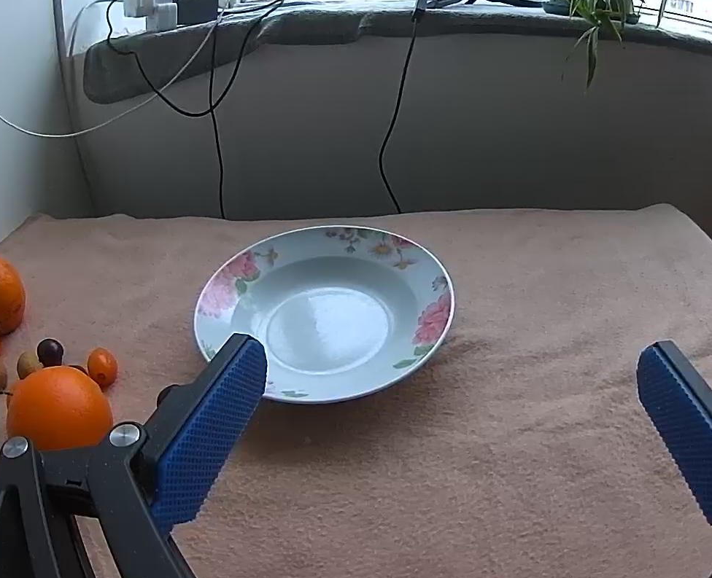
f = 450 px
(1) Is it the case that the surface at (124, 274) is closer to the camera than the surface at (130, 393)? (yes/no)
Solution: no
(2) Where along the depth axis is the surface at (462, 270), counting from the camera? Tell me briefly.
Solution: It's roughly 36.4 cm from the lens.
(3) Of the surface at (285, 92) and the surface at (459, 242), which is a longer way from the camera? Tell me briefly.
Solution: I think the surface at (285, 92).
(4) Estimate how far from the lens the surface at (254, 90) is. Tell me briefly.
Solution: Looks like 50.9 cm.
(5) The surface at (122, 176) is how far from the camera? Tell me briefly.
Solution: Its depth is about 60.8 cm.
